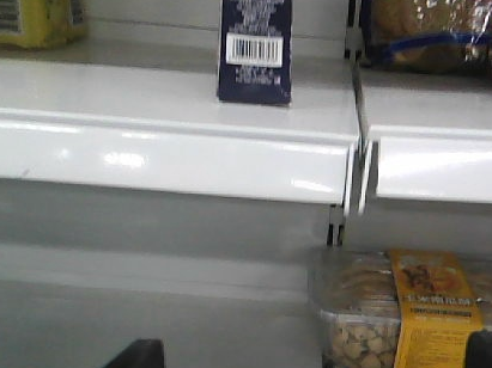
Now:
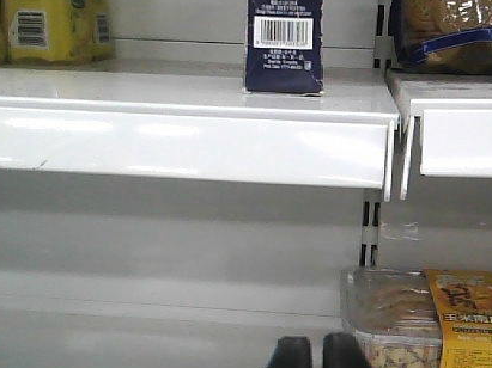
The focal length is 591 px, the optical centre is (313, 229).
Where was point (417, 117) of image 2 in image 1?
[374, 142]
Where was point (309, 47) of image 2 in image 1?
[279, 64]
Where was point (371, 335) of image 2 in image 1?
[335, 314]
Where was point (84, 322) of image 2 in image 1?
[59, 294]
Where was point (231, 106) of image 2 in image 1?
[204, 123]
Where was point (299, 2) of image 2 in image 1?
[270, 23]
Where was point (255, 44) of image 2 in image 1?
[227, 60]
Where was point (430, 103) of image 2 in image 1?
[387, 130]
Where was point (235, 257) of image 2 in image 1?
[207, 234]
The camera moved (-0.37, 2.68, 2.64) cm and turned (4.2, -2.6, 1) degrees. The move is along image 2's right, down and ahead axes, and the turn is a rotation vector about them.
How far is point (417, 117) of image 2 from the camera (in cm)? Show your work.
In image 1: (374, 142)
Lens distortion: small
With the camera's turn undone = (374, 142) rotated by (-4.2, 2.6, -1) degrees = (400, 184)
Parallax in y = 184 - 117 = 67 px
Pixels from centre = 184 - 229 = -45 px
Depth = (focal length * move down - pixels from centre * move ahead) / parallax = (591 * 2.68 - (-45) * 2.64) / 67 = (1583.88 - (-118.8)) / 67 = 1702.68 / 67 = 25.4 cm
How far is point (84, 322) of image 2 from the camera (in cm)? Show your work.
In image 1: (59, 294)
Lens distortion: small
With the camera's turn undone = (59, 294) rotated by (-4.2, 2.6, -1) degrees = (89, 341)
Parallax in y = 341 - 322 = 19 px
Pixels from centre = 341 - 229 = 112 px
Depth = (focal length * move down - pixels from centre * move ahead) / parallax = (591 * 2.68 - 112 * 2.64) / 19 = (1583.88 - 295.68) / 19 = 1288.2 / 19 = 67.8 cm
